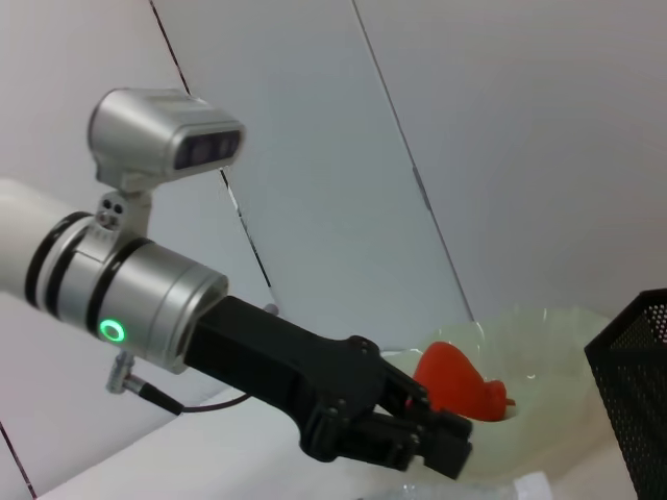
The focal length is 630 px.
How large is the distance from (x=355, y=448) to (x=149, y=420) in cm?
62.6

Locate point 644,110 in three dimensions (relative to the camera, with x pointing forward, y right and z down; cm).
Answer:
(46.0, 21.9, -10.2)

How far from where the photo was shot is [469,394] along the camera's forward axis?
18.55 inches

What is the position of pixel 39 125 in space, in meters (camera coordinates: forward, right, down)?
(0.827, -0.391, -0.164)

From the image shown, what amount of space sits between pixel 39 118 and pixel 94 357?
0.323 meters

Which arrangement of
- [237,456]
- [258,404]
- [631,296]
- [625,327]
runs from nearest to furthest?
[625,327]
[631,296]
[237,456]
[258,404]

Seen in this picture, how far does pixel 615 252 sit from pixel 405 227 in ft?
0.771

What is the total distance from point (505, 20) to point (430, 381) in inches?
11.67

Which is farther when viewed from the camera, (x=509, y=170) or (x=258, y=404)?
(x=258, y=404)

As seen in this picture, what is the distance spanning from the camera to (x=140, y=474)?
72.2cm

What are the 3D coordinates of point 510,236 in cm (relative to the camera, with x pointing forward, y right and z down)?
(59.1, 15.9, -1.4)

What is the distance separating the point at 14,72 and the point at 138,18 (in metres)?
0.188

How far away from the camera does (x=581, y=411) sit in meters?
0.444

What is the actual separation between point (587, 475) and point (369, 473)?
177 millimetres

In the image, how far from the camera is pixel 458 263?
65.5 centimetres

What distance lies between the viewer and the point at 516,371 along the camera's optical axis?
1.816 ft

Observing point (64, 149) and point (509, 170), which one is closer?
point (509, 170)

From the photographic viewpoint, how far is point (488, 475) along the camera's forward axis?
0.431 metres

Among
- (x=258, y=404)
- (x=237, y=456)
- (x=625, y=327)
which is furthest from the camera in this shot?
(x=258, y=404)

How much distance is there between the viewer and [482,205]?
1.979 feet

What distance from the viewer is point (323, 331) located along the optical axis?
90.9 cm

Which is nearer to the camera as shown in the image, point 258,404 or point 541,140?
point 541,140

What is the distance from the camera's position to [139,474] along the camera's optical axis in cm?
72.2
